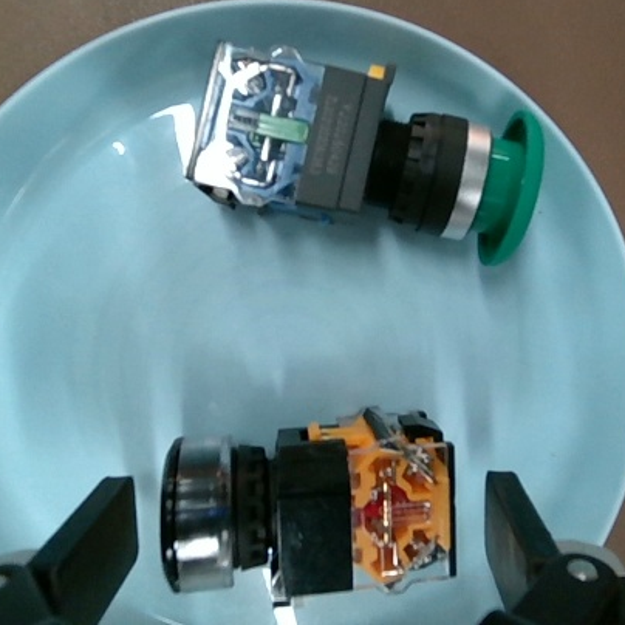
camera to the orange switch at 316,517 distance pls Estimated at 5.3 inches.
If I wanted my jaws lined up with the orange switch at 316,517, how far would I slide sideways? 0.1 inches right, more or less.
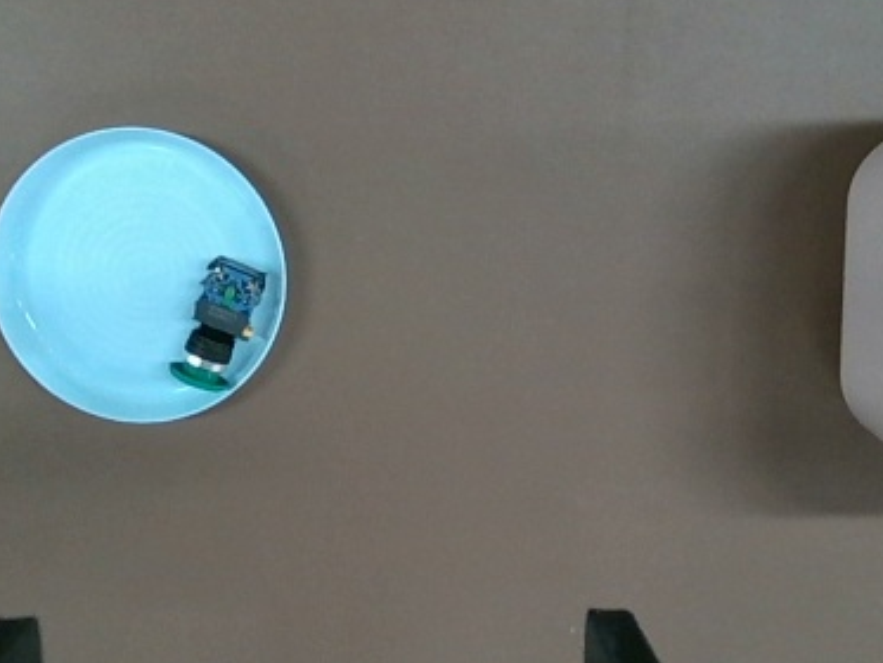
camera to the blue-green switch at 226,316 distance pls Estimated at 21.9 inches.
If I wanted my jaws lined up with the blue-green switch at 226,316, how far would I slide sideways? 3.2 inches left, more or less.
